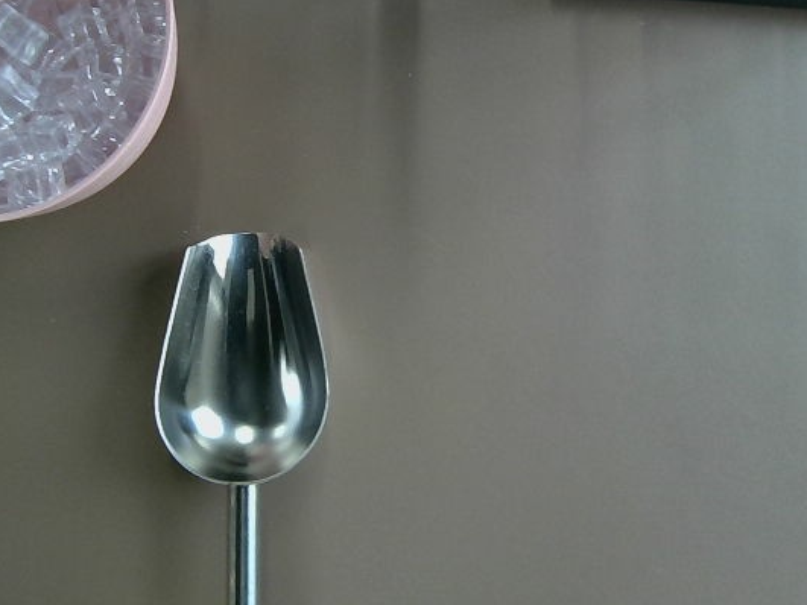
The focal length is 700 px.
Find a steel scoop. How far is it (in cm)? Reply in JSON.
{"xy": [242, 365], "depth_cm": 40.8}
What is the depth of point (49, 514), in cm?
43.1
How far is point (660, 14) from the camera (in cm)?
44.1
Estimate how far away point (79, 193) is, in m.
0.353
